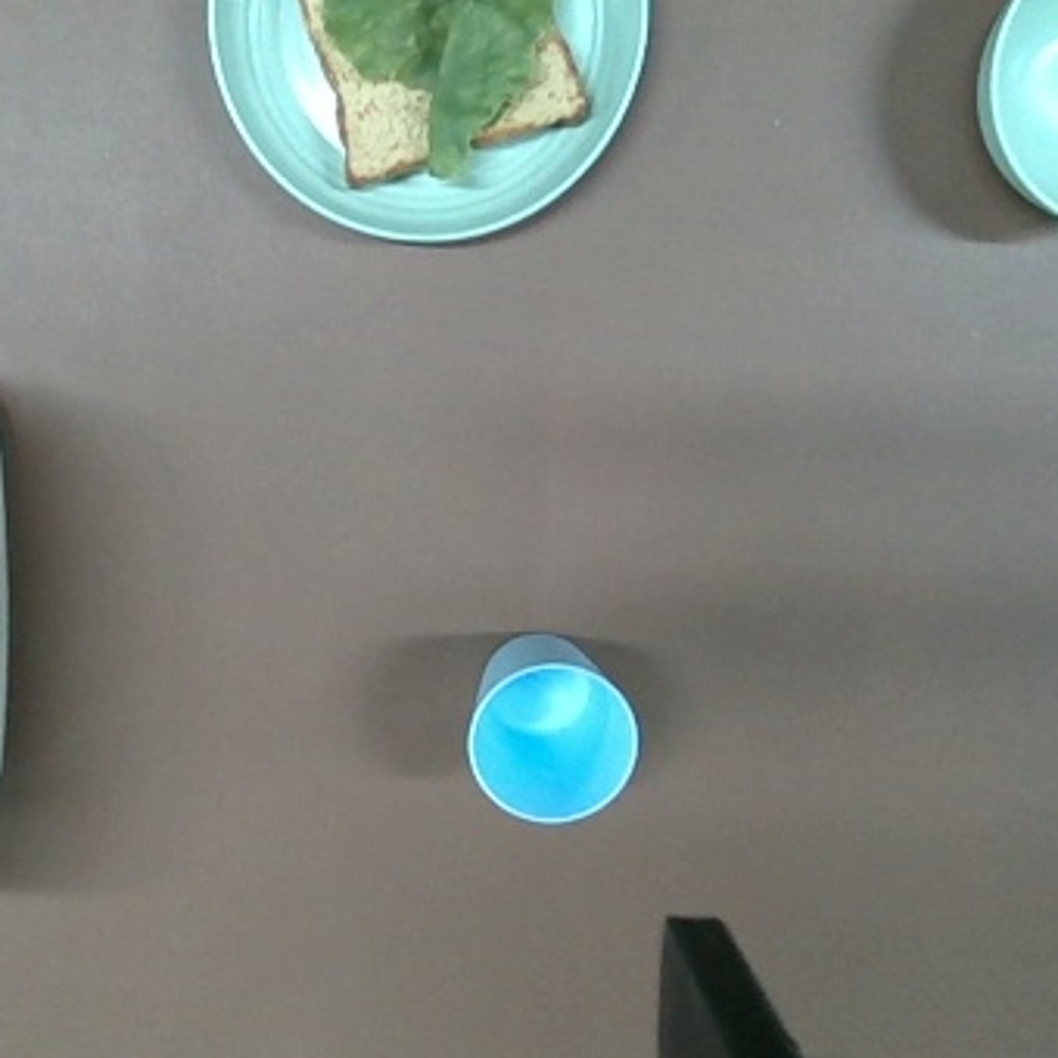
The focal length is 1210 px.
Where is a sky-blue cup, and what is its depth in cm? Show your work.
Position in the image: (549, 723)
Opposite edges: (471, 729), (636, 729)
Size in the image = 636 - 471 = 165 px
True size ≈ 7.9 cm
Depth = focal length × true size / size in the image = 1210 × 7.9 / 165 = 57.9 cm
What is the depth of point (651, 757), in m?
0.638
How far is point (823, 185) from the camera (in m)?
0.576
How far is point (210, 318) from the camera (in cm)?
59.6
